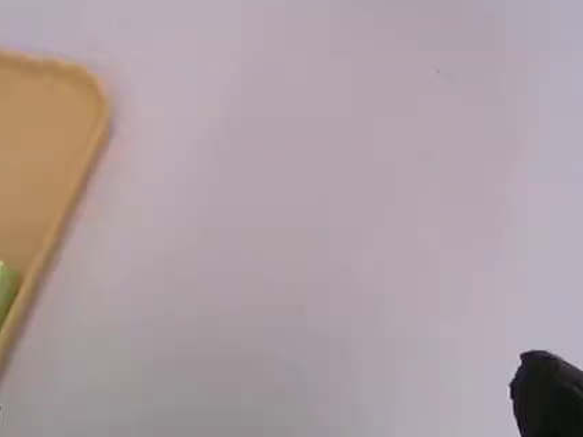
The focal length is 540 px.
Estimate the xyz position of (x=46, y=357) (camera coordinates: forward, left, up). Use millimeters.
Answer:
(220, 102, -58)

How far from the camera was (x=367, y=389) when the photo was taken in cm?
22.4

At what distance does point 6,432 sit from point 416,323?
172mm

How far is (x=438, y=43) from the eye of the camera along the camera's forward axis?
1.016ft

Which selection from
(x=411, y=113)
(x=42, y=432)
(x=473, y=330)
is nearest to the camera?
(x=42, y=432)

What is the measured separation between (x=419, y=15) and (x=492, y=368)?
203 millimetres

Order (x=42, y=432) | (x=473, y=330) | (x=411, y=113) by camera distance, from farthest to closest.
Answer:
1. (x=411, y=113)
2. (x=473, y=330)
3. (x=42, y=432)

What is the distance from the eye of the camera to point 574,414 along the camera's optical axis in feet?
0.270

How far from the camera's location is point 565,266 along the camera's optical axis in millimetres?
253

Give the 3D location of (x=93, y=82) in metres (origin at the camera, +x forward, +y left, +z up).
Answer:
(0.273, 0.104, 0.072)

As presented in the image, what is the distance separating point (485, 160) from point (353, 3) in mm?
125

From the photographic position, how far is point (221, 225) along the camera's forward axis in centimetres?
25.1

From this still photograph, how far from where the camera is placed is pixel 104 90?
0.887 ft

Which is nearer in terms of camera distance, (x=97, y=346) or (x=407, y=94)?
(x=97, y=346)

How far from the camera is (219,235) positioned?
24.9cm

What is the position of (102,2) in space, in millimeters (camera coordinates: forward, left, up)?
(311, 114, 131)

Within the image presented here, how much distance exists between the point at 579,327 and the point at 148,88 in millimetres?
236

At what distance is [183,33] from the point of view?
303mm

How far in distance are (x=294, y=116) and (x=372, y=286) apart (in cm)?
9.8

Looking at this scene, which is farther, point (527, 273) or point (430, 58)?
point (430, 58)

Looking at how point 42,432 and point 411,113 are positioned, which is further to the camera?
point 411,113

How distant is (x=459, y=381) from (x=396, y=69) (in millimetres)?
166

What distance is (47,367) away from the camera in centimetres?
21.8
